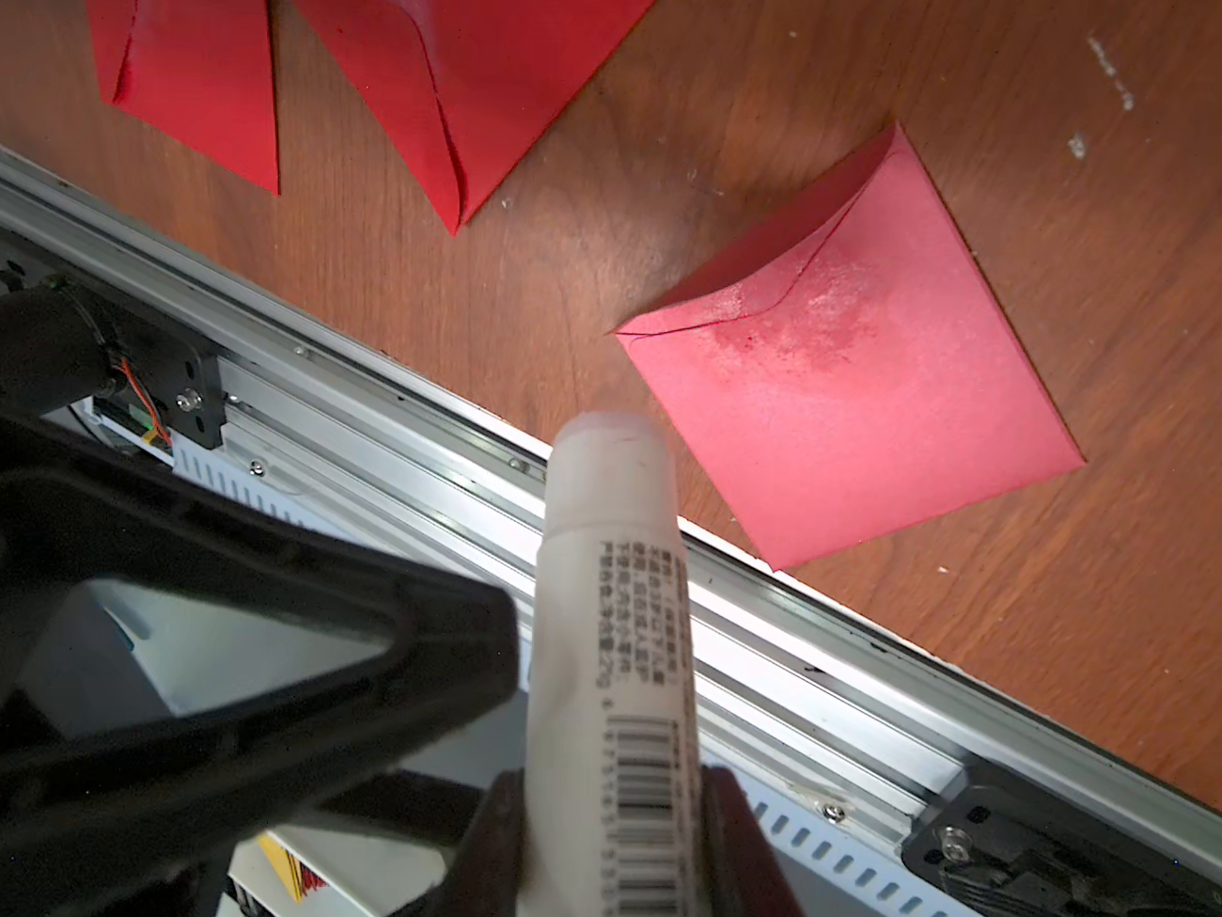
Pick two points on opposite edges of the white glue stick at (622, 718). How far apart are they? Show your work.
True size ~ 2.2 cm
Endpoints: (528, 718), (695, 718)
Size in the image = 695 - 528 = 167 px
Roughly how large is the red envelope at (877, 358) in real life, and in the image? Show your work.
True size ~ 10.4 cm
Endpoints: (698, 460), (990, 294)
Size in the image = sqrt((990 - 698)**2 + (460 - 294)**2) = 336 px
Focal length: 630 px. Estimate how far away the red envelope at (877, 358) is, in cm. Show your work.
Depth = focal length * true size / size in the image = 630 * 10.4 / 336 = 19.5 cm
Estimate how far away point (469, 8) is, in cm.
19.6
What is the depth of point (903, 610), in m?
0.229
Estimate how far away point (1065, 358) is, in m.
0.173
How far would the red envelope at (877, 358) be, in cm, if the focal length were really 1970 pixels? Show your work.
Depth = focal length * true size / size in the image = 1970 * 10.4 / 336 = 61.0 cm
